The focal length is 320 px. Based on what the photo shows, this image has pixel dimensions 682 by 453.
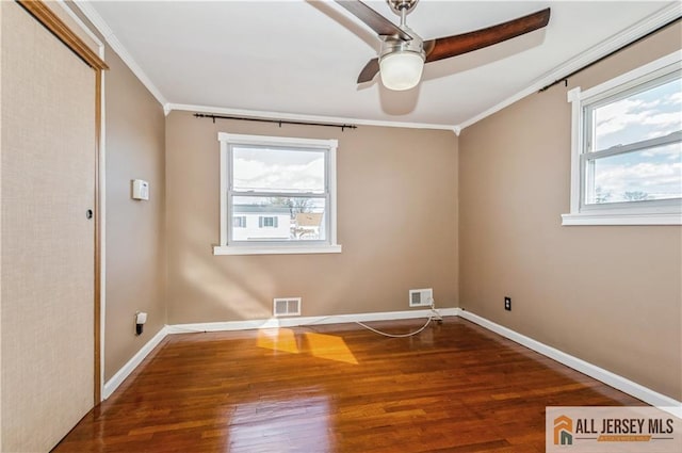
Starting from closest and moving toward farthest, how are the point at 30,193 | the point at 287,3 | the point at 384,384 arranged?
the point at 30,193
the point at 287,3
the point at 384,384

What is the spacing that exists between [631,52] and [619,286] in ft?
5.11

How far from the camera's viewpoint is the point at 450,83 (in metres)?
2.84

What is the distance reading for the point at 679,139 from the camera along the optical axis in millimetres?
1911

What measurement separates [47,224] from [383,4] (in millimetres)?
2101

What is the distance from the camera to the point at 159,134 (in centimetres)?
316

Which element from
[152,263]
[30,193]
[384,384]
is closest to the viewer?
[30,193]

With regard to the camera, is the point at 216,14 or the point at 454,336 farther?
the point at 454,336

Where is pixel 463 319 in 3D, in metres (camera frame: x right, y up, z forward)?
(1.47, -1.12, 3.90)

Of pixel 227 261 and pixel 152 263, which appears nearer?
pixel 152 263

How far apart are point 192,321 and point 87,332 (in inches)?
62.5

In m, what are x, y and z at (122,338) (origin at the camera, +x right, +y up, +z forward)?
(-1.59, -0.81, 2.35)

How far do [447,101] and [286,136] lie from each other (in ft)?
5.73

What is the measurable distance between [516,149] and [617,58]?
1022mm

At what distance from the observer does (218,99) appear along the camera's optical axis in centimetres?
319

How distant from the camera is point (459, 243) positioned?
406 centimetres

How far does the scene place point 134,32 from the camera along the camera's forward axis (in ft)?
6.89

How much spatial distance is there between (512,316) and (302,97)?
2969 millimetres

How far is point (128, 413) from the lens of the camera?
1.94 metres

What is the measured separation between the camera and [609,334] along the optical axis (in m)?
2.28

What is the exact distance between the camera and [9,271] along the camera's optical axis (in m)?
1.35

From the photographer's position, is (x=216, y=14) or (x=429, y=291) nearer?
(x=216, y=14)

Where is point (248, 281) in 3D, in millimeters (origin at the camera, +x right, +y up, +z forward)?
(-1008, -606, 3527)
